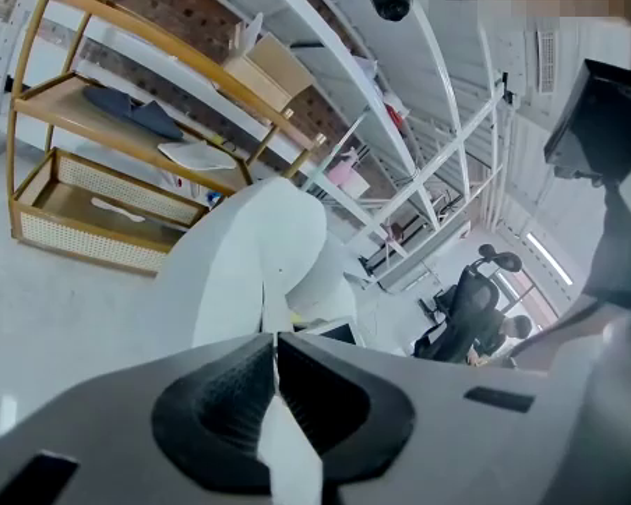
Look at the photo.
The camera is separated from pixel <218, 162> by 53.7 cm.
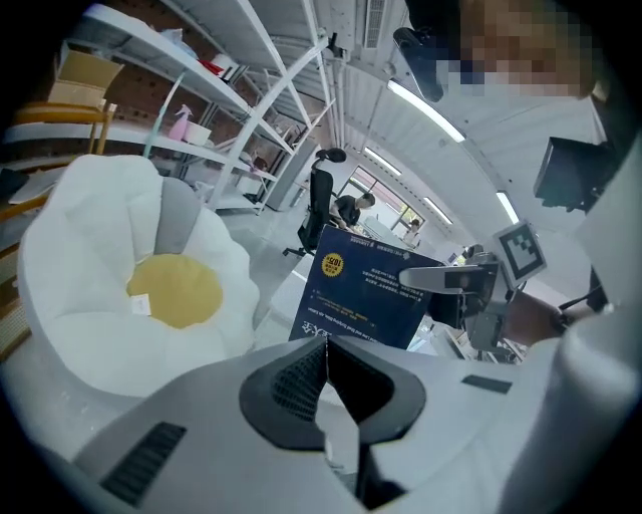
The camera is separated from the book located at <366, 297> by 20.0 cm.
